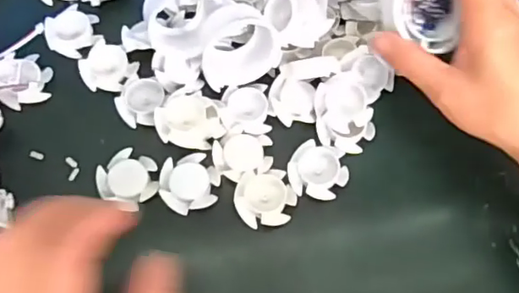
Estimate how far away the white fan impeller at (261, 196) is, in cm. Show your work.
Endpoints: (233, 199), (297, 199)
Physical span ≈ 4.3 cm
Span in pixels = 297 - 233 = 64 px
Focal length ≈ 550 px
Distance = focal length · physical span / span in pixels = 550 · 4.3 / 64 = 37.0 cm
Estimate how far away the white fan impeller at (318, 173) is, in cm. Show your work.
Endpoints: (287, 171), (349, 171)
Physical span ≈ 4.3 cm
Span in pixels = 349 - 287 = 62 px
Distance = focal length · physical span / span in pixels = 550 · 4.3 / 62 = 38.1 cm
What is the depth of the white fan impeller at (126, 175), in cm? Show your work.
Endpoints: (95, 182), (158, 182)
Physical span ≈ 4.3 cm
Span in pixels = 158 - 95 = 63 px
Distance = focal length · physical span / span in pixels = 550 · 4.3 / 63 = 37.5 cm
